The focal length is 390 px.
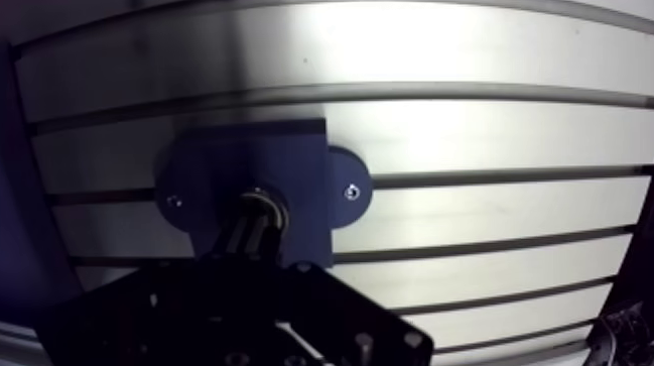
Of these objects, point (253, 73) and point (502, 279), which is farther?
point (502, 279)

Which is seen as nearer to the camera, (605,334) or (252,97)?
(252,97)

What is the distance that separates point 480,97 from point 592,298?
0.697ft

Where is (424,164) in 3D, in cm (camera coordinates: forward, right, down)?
(20.5, 5.3, -1.0)

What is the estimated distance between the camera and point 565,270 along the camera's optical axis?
0.799ft

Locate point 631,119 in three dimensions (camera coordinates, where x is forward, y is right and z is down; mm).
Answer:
(192, 199, -43)

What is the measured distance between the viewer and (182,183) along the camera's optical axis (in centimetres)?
17.9

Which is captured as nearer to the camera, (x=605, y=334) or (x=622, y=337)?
(x=605, y=334)

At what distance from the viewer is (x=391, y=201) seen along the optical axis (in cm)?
21.4

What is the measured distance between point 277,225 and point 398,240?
0.269 feet

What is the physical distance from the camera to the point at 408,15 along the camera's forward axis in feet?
0.56

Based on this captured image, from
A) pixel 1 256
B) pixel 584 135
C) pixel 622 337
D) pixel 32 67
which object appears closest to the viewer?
pixel 32 67

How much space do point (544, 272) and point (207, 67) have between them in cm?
25.7

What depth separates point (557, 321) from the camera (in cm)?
26.8

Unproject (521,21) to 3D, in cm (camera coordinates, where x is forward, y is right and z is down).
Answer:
(17.1, 10.1, -8.5)

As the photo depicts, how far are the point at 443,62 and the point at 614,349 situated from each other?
0.33m

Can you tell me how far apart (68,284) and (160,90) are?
162 mm

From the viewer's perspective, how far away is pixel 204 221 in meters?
0.19

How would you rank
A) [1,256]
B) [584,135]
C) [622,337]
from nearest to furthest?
[584,135] < [1,256] < [622,337]

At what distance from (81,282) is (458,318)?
28.2 centimetres

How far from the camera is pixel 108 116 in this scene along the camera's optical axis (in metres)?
0.19

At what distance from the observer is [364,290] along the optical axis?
243 millimetres

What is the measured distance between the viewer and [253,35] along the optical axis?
0.17 m
